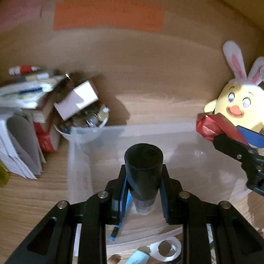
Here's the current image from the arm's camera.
> Camera-wise, the surface at [191, 155] or the small bottle at [143, 168], which is closer? Reply in plain English.
Looks like the small bottle at [143, 168].
> Camera-wise, the surface at [173, 99] or the surface at [242, 160], which is closer? Reply in plain English.
Looks like the surface at [242, 160].
> Camera-wise, the surface at [160, 45] or the surface at [58, 83], which is closer? Reply in plain English.
Looks like the surface at [58, 83].
